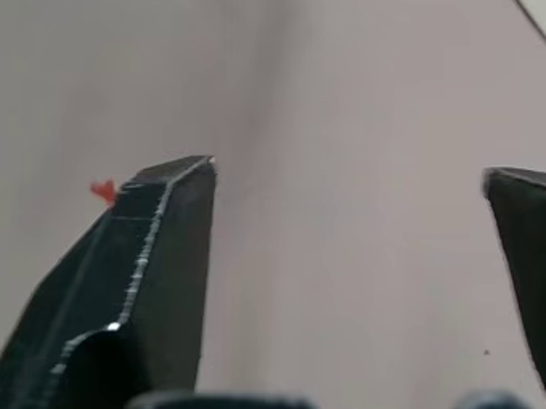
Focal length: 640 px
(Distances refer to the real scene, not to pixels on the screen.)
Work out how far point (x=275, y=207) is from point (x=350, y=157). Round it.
4 cm.

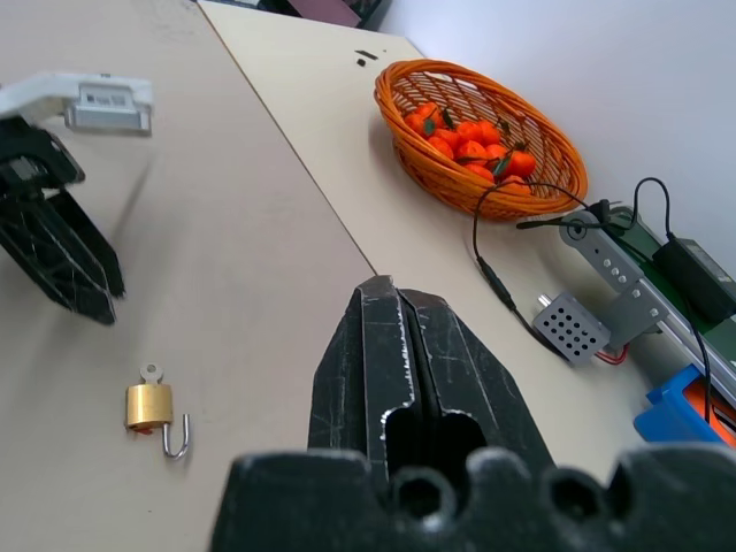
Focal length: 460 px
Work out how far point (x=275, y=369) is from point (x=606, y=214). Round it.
37 cm.

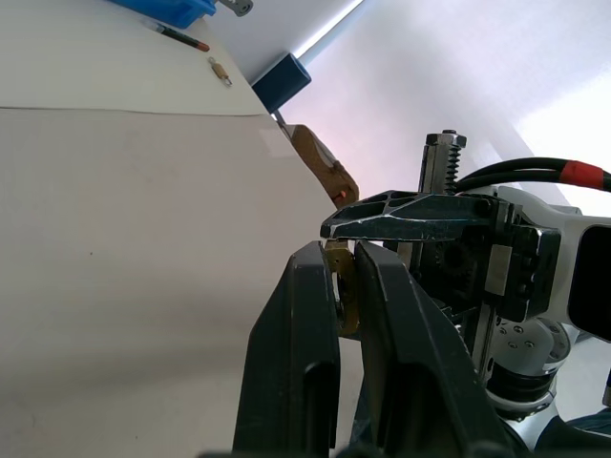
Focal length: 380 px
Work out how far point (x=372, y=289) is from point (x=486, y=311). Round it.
9 cm.

